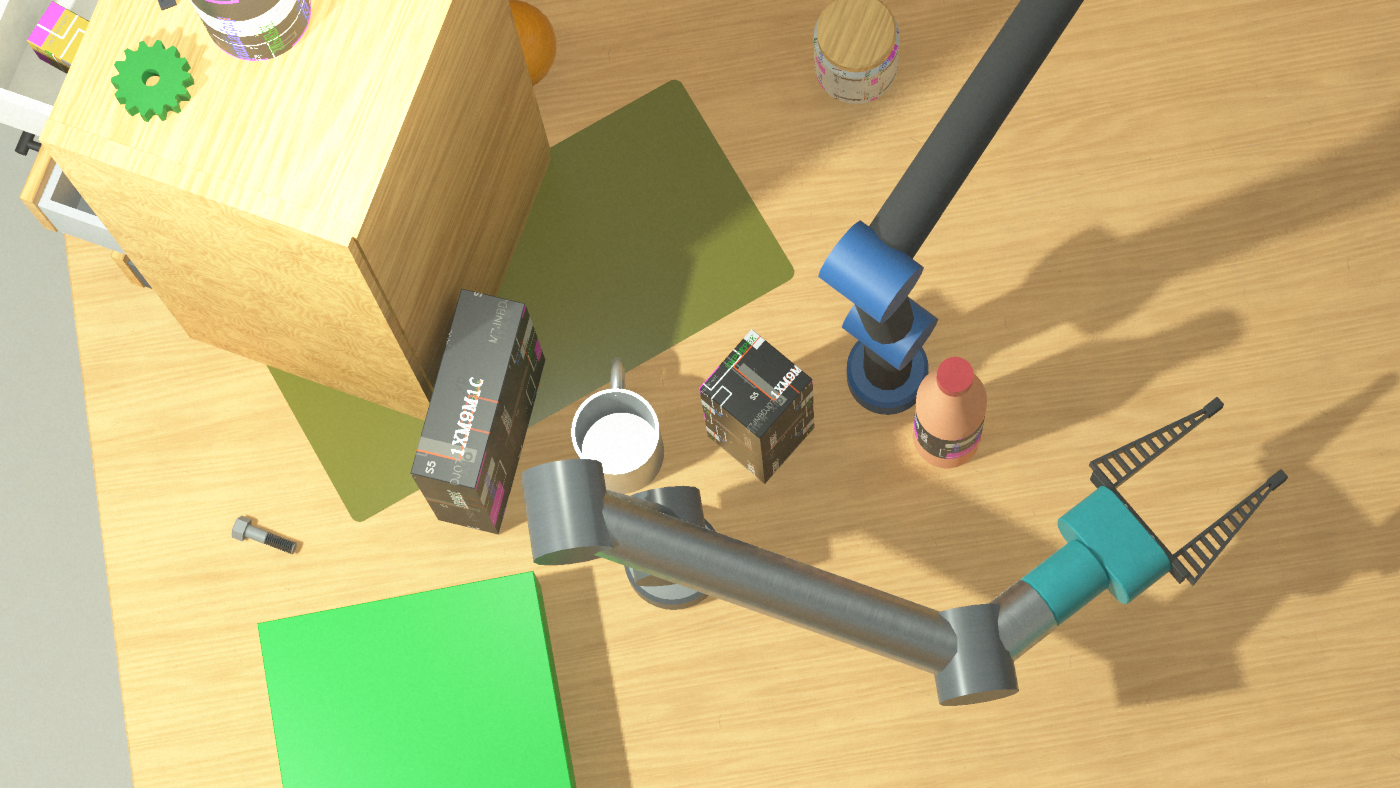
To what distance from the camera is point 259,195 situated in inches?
97.17

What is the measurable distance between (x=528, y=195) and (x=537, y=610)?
385 mm

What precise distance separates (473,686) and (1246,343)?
0.750m

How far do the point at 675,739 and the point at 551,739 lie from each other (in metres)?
0.128

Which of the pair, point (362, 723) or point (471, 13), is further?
point (362, 723)

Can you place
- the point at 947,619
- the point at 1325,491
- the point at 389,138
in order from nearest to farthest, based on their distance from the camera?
the point at 389,138
the point at 947,619
the point at 1325,491

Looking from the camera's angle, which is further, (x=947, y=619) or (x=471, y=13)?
(x=947, y=619)

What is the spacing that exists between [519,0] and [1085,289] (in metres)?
0.583

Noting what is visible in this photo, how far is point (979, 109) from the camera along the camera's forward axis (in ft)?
8.625

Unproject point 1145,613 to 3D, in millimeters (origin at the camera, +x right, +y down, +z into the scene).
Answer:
(389, 192, 2969)

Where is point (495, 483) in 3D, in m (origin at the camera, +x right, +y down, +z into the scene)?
(-0.176, 0.077, 2.917)

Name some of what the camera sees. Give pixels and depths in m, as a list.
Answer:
- bolt (260,535): 3.002 m
- bottle (949,414): 2.846 m

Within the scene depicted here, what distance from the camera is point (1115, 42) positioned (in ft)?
10.138

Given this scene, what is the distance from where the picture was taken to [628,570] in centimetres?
296.3

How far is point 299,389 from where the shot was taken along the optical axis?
3047mm

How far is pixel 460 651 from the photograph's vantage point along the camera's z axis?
2.908m

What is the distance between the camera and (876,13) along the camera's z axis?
9.848ft

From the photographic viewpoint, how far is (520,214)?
3.035m
